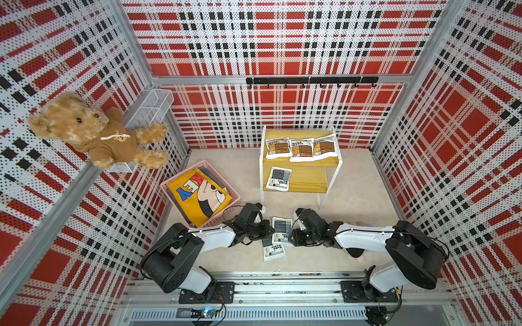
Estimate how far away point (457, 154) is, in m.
0.722
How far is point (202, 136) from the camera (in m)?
1.218
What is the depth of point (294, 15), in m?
0.744
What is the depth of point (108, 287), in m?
0.679
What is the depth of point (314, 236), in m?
0.688
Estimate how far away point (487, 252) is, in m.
0.625
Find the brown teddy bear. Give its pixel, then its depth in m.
(106, 137), 0.555 m
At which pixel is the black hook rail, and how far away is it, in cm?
(373, 80), 90.6 cm
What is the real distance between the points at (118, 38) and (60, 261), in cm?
76.6
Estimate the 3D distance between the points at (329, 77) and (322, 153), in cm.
41.4
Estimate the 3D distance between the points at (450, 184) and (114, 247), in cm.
125.4
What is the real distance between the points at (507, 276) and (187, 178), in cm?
120.1
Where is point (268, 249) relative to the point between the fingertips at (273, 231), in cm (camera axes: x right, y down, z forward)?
-2.2, 6.4, -3.9
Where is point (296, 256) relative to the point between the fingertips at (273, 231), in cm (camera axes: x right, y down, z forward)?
9.4, 9.0, -4.4
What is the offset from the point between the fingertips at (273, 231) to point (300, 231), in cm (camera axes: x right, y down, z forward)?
10.6, -2.9, -9.0
